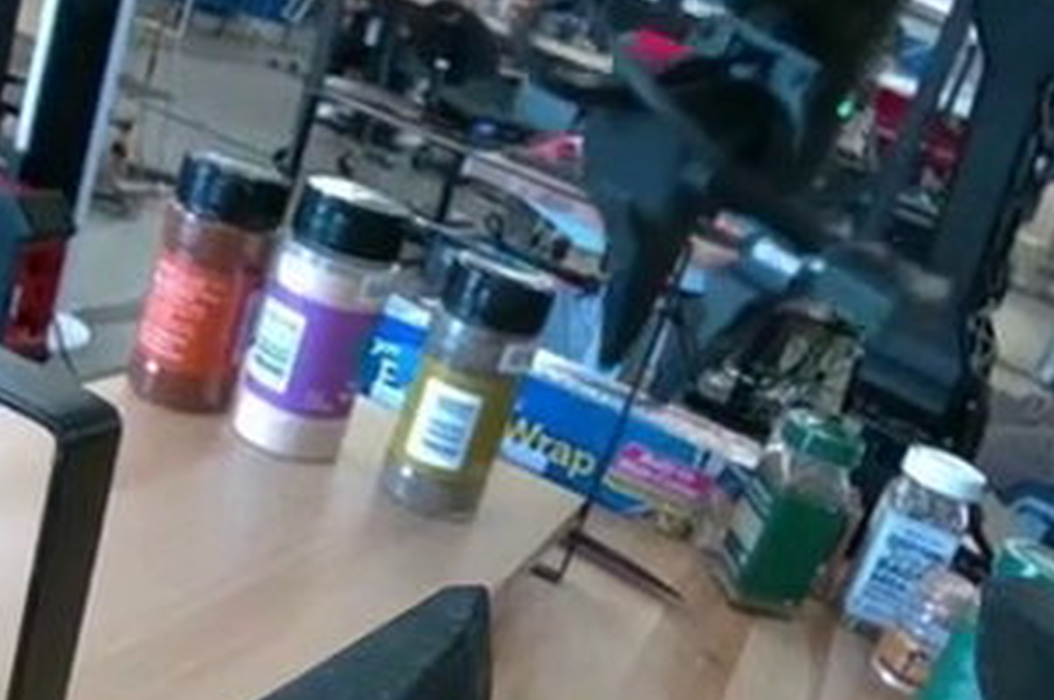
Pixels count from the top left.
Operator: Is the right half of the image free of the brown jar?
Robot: yes
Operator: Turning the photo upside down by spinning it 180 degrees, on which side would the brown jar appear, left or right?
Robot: right
